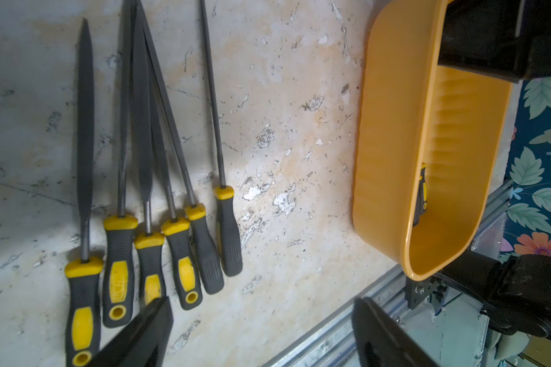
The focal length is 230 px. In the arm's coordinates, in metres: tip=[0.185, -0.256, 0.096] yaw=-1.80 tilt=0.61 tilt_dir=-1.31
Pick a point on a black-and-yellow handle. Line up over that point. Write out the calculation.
Black-and-yellow handle: pixel (83, 327)
Where the gripper would land: (211, 239)
Offset right in the picture ≈ -0.073 m
Offset up in the picture ≈ -0.032 m
Picture right, in the arm's axes = (cos(yaw), sin(yaw)) = (cos(-1.80), sin(-1.80)) = (-0.227, -0.974)
Picture up, in the arm's axes = (-sin(yaw), cos(yaw)) = (0.974, -0.227)
Move = offset right × picture right + offset up × picture up = -0.073 × (-0.227, -0.974) + (-0.032) × (0.974, -0.227) = (-0.015, 0.078) m
Goal = tip + move = (0.185, -0.256) + (-0.015, 0.078) = (0.170, -0.178) m
Length of the move = √((-0.015)² + 0.078²) = 0.079 m
Lined up to begin with (within 0.02 m)? 0.079 ≥ 0.02, so no
